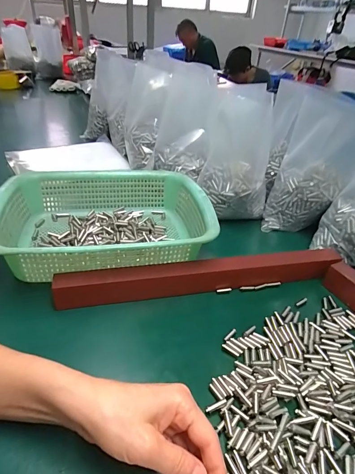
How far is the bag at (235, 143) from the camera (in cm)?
54.1
